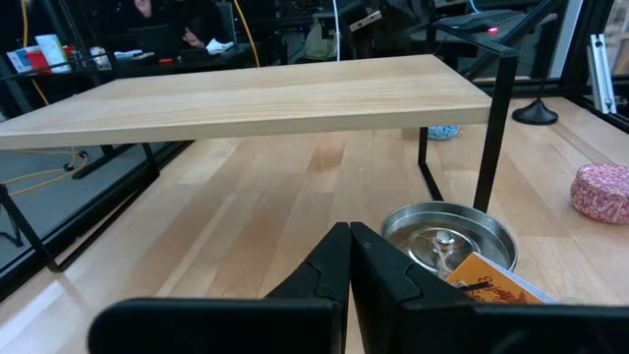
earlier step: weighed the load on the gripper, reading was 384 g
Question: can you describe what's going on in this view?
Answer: a black gripper points out over a wooden table with a raised wooden shelf on black metal legs. near the gripper there's a round metal dish with an orange and white item by its edge, and a pink speckled object sits off to the right. the background is darker, with people and some equipment.

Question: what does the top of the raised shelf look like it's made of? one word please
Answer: wood

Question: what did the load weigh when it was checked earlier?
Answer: 384 g

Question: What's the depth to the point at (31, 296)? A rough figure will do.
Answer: Seen from the camera, the point at (31, 296) lies at a depth of 298 millimeters.

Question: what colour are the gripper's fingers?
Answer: the gripper's fingers are black.

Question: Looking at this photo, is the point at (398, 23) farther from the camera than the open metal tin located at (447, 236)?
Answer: yes

